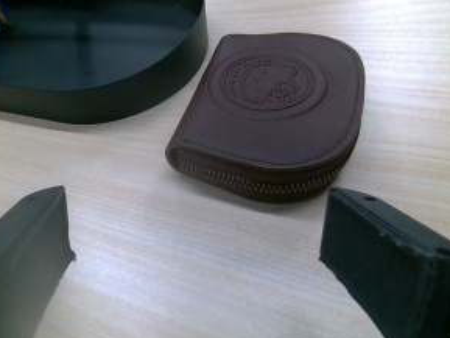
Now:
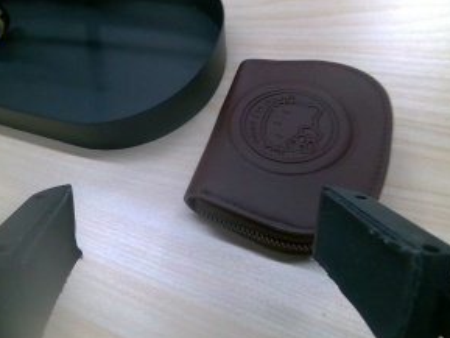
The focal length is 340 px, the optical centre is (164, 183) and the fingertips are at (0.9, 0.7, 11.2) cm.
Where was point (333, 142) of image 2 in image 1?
[309, 93]
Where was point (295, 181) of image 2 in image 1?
[274, 125]
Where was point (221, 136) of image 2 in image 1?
[202, 93]
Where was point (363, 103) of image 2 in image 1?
[336, 62]
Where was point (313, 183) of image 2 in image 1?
[292, 125]
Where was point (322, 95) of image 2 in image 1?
[298, 57]
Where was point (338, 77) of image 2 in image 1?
[312, 43]
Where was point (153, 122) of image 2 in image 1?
[136, 91]
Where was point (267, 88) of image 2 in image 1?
[245, 53]
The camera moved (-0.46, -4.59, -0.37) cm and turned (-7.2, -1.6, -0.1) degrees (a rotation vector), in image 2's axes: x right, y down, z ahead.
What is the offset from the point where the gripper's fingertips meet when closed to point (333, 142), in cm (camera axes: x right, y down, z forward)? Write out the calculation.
Same point in image 1: (309, 93)
Lens distortion: small
With the camera's turn undone = (309, 93) rotated by (7.2, 1.6, 0.1) degrees = (327, 44)
Shift in y = 44 − 142 = -98 px
Pixels from centre = 44 − 183 = -139 px
Depth = (focal length × move down − pixels from centre × move ahead) ÷ shift = (340 × (-4.59) − (-139) × (-0.37)) ÷ (-98) = (-1560.6 − 51.43) ÷ (-98) = -1612.03 ÷ (-98) = 16.4 cm
Right of the camera = (x − centre x) × depth ÷ focal length = (333 − 164) × 16.4 ÷ 340 = 8.2 cm
Down from the camera = (y − centre y) × depth ÷ focal length = (142 − 183) × 16.4 ÷ 340 = -2.0 cm
From the fingertips = (right, down, depth) − fingertips = (8.2, -2.0, 16.4) − (0.9, 0.7, 11.2) = (7.3, -2.7, 5.2) cm
If I closed now, would that point be between the fingertips? no
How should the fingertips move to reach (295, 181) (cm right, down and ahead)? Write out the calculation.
Same point in image 1: (274, 125)
Lens distortion: small
With the camera's turn undone = (274, 125) rotated by (7.2, 1.6, 0.1) degrees = (288, 79)
Shift in y = 79 − 181 = -102 px
Pixels from centre = 79 − 183 = -104 px
Depth = (focal length × move down − pixels from centre × move ahead) ÷ shift = (340 × (-4.59) − (-104) × (-0.37)) ÷ (-102) = (-1560.6 − 38.48) ÷ (-102) = -1599.08 ÷ (-102) = 15.7 cm
Right of the camera = (x − centre x) × depth ÷ focal length = (295 − 164) × 15.7 ÷ 340 = 6.0 cm
Down from the camera = (y − centre y) × depth ÷ focal length = (181 − 183) × 15.7 ÷ 340 = -0.1 cm
From the fingertips = (right, down, depth) − fingertips = (6.0, -0.1, 15.7) − (0.9, 0.7, 11.2) = (5.1, -0.8, 4.5) cm
If I closed now, would that point be between the fingertips? no
